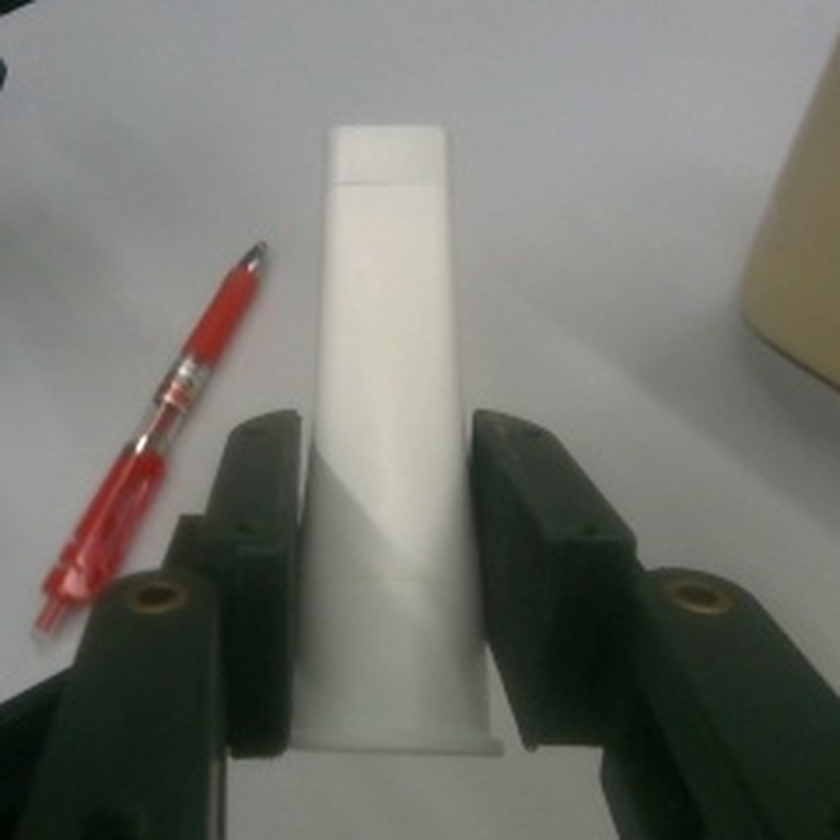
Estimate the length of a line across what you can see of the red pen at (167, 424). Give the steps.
Actual size ≈ 14.1 cm
Opposite edges: (48, 632), (265, 256)
Apparent size = √((265 − 48)² + (632 − 256)²) = 434 px
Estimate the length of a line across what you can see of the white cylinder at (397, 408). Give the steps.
Actual size ≈ 7.5 cm
Opposite edges: (397, 127), (397, 750)
Apparent size = 750 − 127 = 623 px
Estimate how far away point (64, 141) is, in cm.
33.1
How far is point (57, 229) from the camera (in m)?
0.30
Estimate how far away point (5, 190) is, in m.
0.32
